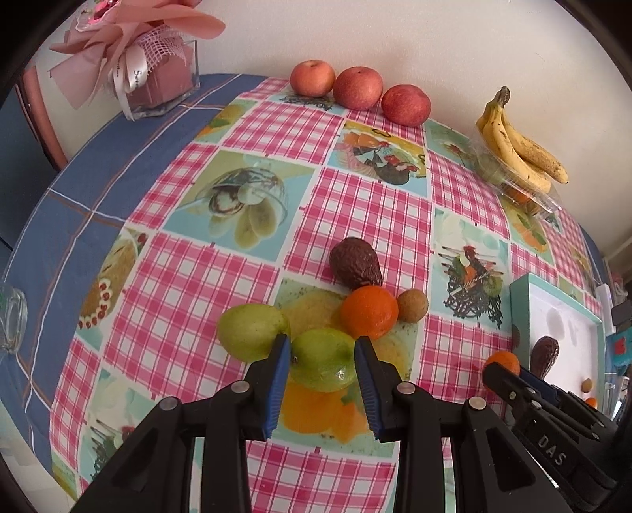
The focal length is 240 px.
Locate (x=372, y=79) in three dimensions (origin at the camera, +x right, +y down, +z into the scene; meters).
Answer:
(0.076, -0.290, 0.260)

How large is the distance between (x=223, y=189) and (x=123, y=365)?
0.182 meters

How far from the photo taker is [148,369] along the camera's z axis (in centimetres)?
13.8

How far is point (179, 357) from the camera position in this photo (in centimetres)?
14.7

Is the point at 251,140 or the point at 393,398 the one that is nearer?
the point at 393,398

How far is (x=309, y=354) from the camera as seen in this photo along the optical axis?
123 millimetres

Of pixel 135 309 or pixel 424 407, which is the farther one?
pixel 135 309

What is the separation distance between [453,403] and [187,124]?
0.394 metres

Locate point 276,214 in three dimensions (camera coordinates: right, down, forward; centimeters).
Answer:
(-3.8, -5.6, 20.6)

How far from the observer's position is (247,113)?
0.262 m

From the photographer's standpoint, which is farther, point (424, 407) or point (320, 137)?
point (320, 137)

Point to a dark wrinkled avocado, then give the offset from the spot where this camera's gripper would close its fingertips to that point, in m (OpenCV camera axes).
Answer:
[356, 264], offset (0.025, -0.044, 0.034)

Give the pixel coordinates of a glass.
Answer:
(12, 316)

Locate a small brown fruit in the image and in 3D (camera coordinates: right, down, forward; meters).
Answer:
(413, 306), at (0.067, 0.021, 0.165)

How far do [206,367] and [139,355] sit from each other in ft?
0.194

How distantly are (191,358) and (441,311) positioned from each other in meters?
0.203

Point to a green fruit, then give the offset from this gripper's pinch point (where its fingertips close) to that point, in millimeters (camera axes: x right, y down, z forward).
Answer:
(322, 365), offset (1, 11, -10)

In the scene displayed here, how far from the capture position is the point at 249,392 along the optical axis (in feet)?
0.241

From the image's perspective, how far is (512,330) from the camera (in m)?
0.190

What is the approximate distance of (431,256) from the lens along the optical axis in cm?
21.2

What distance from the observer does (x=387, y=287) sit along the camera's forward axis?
193mm
